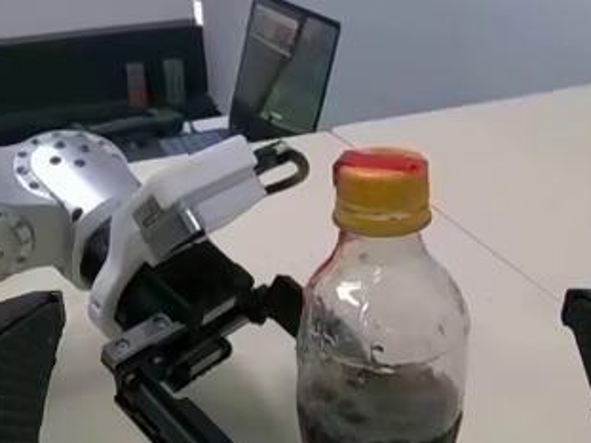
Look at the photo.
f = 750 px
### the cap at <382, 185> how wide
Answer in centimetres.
2.9 centimetres

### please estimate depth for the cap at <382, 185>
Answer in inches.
9.3 inches

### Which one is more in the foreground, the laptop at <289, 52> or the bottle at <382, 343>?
The bottle

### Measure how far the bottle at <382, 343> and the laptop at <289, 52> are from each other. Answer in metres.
0.734 metres

